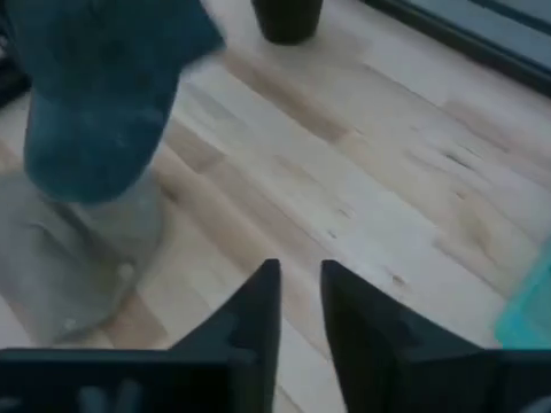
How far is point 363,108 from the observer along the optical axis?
457 millimetres

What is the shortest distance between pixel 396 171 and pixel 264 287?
36.2 centimetres

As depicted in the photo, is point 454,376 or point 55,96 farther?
point 55,96

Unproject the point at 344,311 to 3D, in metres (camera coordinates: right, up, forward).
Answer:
(0.015, -0.023, 0.082)

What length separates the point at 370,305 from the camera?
75 millimetres

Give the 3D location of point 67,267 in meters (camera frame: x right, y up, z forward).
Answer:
(-0.195, -0.058, 0.340)

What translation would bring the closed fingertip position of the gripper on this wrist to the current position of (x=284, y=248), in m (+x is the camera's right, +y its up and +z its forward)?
(0.001, -0.024, 0.271)

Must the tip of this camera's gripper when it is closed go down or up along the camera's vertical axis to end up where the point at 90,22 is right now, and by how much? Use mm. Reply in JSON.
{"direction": "up", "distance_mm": 124}

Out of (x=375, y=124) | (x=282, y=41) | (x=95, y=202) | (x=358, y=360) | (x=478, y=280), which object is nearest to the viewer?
(x=358, y=360)

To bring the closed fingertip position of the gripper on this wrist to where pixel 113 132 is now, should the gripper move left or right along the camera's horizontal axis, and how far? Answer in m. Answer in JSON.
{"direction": "left", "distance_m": 0.122}

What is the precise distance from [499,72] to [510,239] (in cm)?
22.8

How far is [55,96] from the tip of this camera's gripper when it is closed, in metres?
0.220

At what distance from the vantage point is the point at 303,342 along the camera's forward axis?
0.337m

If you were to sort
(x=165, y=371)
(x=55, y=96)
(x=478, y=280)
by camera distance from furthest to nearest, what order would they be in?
(x=478, y=280) → (x=55, y=96) → (x=165, y=371)

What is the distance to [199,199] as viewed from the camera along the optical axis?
41.3 centimetres

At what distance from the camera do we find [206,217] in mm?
402

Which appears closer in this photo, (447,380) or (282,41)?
(447,380)

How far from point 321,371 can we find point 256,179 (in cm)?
20.8

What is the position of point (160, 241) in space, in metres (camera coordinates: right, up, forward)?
(-0.123, -0.037, 0.392)

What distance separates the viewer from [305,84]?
0.482 meters

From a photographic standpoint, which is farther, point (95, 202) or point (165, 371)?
point (95, 202)

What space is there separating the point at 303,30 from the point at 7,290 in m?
0.469

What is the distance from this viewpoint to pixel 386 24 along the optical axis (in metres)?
0.524

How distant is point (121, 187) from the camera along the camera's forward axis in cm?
29.1

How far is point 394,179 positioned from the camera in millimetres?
410

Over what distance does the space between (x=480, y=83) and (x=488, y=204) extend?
17.1cm

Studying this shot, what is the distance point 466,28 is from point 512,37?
0.231ft
